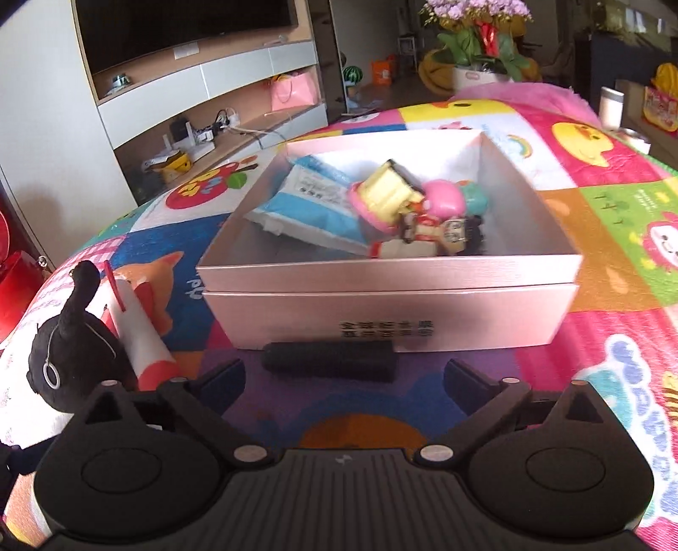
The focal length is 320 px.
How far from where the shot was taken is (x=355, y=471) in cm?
5.3

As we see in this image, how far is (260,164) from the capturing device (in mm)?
411

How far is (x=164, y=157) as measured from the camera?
1.195m

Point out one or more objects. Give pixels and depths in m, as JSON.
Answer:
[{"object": "flower pot", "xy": [479, 39], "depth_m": 0.792}, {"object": "open pink box", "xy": [390, 271], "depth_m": 0.138}, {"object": "black cylinder", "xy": [330, 359], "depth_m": 0.164}, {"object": "cone toy", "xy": [136, 335], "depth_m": 0.181}, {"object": "plush cat", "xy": [76, 354], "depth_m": 0.139}, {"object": "blue-white packet", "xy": [309, 203], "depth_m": 0.217}]

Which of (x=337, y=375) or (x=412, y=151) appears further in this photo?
(x=412, y=151)

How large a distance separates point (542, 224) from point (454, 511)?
0.171m

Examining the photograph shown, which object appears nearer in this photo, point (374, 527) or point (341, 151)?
point (374, 527)

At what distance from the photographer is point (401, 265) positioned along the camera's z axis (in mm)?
135

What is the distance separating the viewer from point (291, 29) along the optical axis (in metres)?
1.721

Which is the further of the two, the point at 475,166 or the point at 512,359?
the point at 475,166

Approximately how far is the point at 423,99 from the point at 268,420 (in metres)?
3.235

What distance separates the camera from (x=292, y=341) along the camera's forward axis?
18.1 centimetres

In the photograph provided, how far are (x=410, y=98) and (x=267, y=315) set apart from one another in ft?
10.528

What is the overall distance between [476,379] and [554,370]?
0.098 meters

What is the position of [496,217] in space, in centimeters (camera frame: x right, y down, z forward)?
(12.6, -5.6, 23.4)

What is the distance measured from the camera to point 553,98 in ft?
1.613

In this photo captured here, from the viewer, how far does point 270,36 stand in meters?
1.591

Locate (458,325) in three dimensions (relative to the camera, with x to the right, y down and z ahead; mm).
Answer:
(60, 20, 156)
